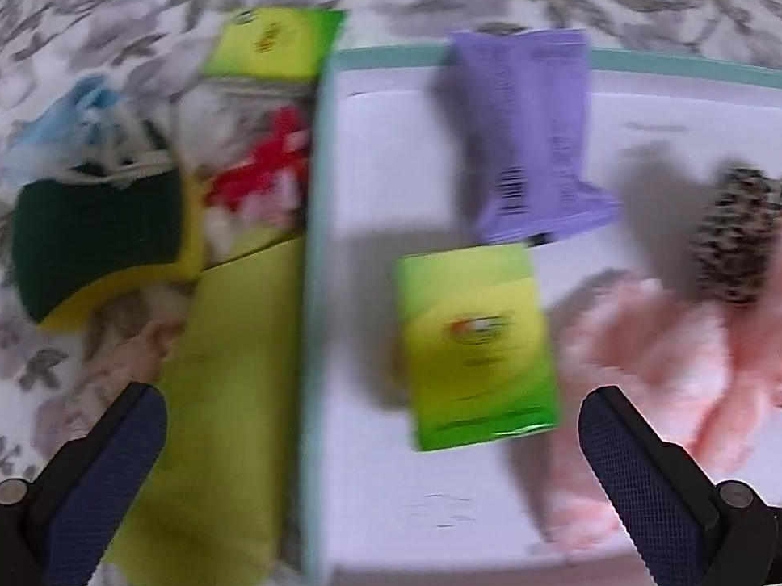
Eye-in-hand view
If someone named the wrong side of the leopard scrunchie for the purple pack at column 528, row 140 from the camera's view, which side would the error say: left or right?
right
Ranked by vertical place in the image, with rank 1 nearest the top edge, which of the leopard scrunchie or the purple pack at column 528, row 140 has the lower-numbered rank?
the purple pack
After a horizontal flip of this frame, like a selfie preview, where would the purple pack at column 528, row 140 appear: left or right?
left
Suppose the image is mirrored so that its top and bottom trade places. Is the leopard scrunchie then on the right or left side?
right
